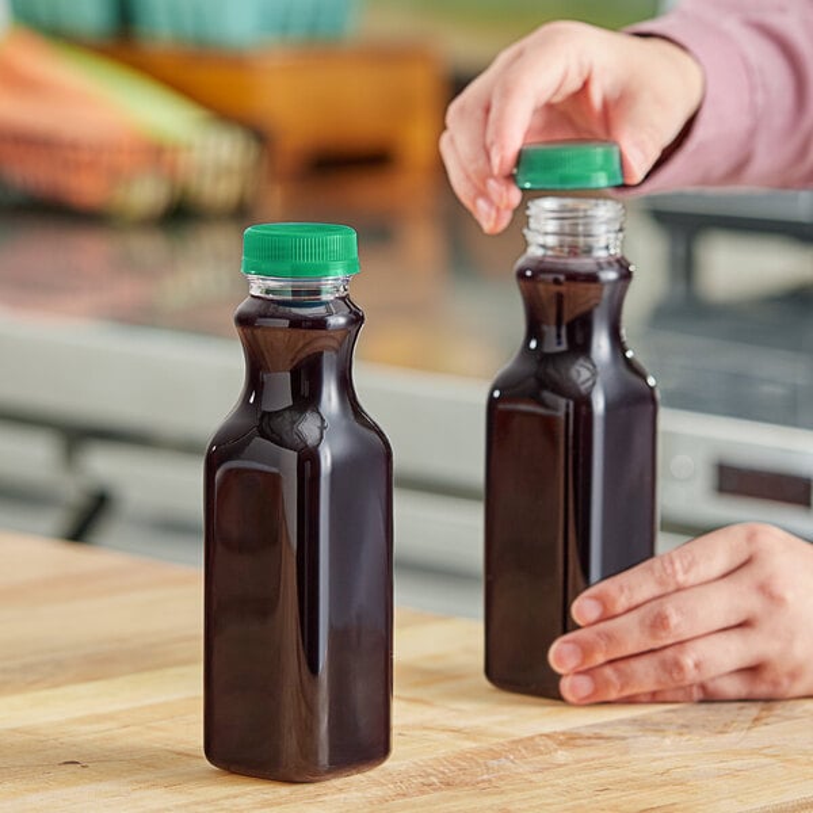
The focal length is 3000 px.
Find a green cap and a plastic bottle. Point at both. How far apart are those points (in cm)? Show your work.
Green cap: at (300, 249), depth ≈ 104.6 cm
Plastic bottle: at (298, 529), depth ≈ 105.2 cm
Difference across the image ≈ 9.8 cm
Depth difference = 105.2 - 104.6 = 0.6 cm
Distance = √(difference across the image² + depth difference²) = √(9.8² + 0.6²) = 9.8 cm
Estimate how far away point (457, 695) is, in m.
1.172
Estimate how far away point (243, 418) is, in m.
1.062
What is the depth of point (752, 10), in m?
1.413
